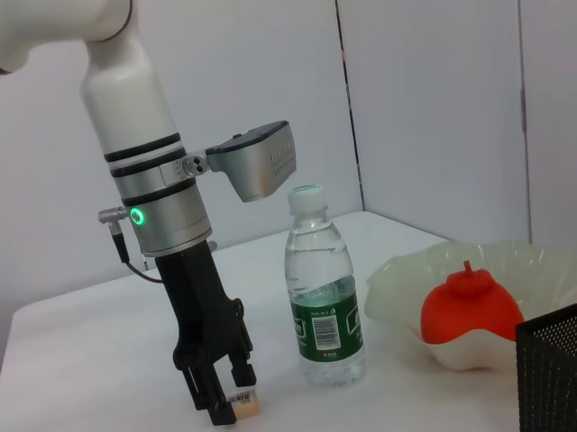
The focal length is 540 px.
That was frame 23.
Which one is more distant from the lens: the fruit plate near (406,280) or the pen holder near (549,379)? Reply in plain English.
Between the fruit plate near (406,280) and the pen holder near (549,379), the greater distance from the camera belongs to the fruit plate.
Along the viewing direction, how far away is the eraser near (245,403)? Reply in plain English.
Looking through the camera, the eraser near (245,403) is about 0.466 m away.
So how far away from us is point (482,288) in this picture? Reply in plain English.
Point (482,288) lies at roughly 0.481 m from the camera.
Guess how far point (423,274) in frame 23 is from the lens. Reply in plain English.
From the look of it, point (423,274) in frame 23 is 0.596 m from the camera.
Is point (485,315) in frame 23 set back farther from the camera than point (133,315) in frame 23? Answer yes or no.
no
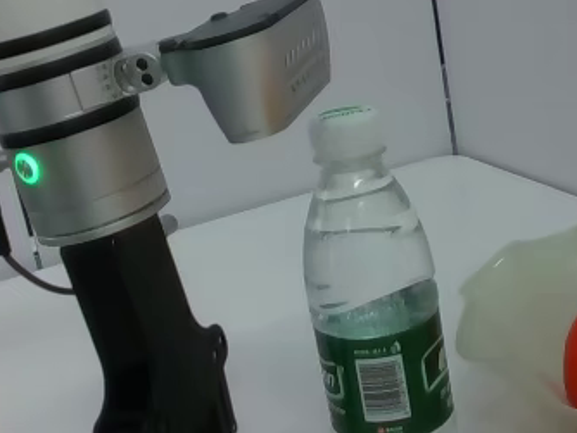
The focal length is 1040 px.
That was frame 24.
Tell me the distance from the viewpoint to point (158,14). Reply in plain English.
The range from the camera to point (158,14) is 0.887 m.
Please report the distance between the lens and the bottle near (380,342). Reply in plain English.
The camera sees the bottle near (380,342) at a depth of 0.466 m.
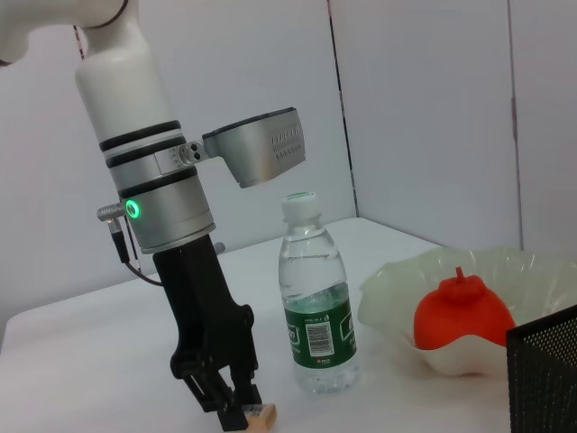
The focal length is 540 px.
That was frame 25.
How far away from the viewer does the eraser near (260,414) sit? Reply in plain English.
The range from the camera to the eraser near (260,414) is 0.427 m.
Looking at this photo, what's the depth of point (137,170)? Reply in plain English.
Looking through the camera, point (137,170) is about 0.375 m away.
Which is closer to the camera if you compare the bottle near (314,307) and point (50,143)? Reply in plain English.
Comparing the bottle near (314,307) with point (50,143), the nearer to the camera is the bottle near (314,307).
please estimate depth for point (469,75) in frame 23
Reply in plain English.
Point (469,75) in frame 23 lies at roughly 0.666 m from the camera.
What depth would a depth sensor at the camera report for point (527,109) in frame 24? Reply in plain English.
Seen from the camera, point (527,109) in frame 24 lies at a depth of 0.867 m.
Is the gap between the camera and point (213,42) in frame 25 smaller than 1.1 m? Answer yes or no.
yes
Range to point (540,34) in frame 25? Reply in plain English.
The distance between the lens and point (540,34) in frame 25 is 0.549 m.
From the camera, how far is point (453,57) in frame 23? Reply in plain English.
Point (453,57) in frame 23 has a depth from the camera of 0.685 m.
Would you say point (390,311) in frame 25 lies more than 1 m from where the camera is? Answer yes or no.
no
